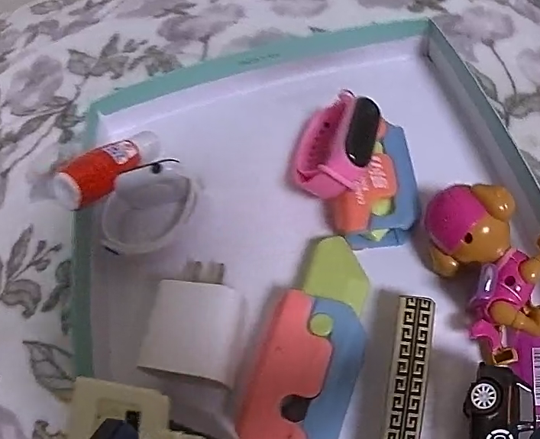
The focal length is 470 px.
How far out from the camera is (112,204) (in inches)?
9.50

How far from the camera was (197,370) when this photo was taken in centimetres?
17.9

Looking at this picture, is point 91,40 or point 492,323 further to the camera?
point 91,40

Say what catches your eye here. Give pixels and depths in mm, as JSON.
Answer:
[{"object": "teal-rimmed tray", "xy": [244, 61], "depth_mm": 283}, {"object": "white charger", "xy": [192, 337], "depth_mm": 188}, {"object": "gold patterned bar", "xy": [405, 382], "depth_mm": 167}]

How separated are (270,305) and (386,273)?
0.186 ft

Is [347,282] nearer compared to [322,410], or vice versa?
[322,410]

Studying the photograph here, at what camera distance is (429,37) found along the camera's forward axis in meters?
0.279

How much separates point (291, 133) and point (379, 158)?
0.066 metres

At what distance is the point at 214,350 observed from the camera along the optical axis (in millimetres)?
184

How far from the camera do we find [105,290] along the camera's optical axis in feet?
0.781

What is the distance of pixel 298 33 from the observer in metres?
0.329

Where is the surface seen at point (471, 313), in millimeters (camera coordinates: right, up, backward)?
(91, -41, -195)

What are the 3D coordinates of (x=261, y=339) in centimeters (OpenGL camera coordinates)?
(-0.4, -5.4, -20.9)

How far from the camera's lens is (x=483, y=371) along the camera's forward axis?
154mm

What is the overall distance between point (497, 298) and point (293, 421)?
9.7 cm

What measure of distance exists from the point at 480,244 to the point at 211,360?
0.396ft

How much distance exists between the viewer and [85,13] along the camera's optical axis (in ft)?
1.373

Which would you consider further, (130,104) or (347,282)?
(130,104)
